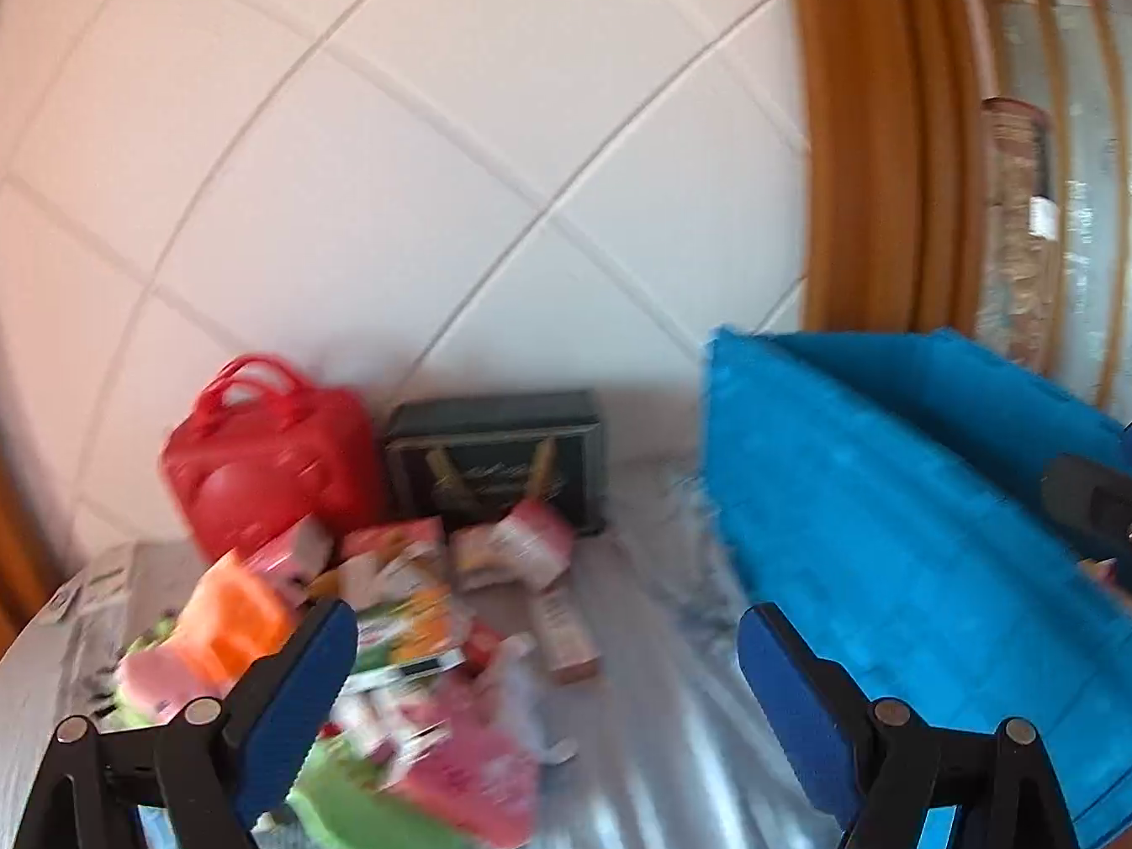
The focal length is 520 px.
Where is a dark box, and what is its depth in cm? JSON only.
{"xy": [495, 466], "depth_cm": 73.3}
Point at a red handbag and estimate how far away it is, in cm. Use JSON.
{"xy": [268, 457], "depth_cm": 62.4}
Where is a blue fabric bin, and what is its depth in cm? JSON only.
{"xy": [924, 550], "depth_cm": 26.8}
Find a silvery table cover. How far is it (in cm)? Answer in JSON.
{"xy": [647, 835], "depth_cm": 36.5}
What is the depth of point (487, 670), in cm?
47.5
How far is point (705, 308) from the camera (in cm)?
91.4
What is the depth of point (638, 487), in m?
0.888
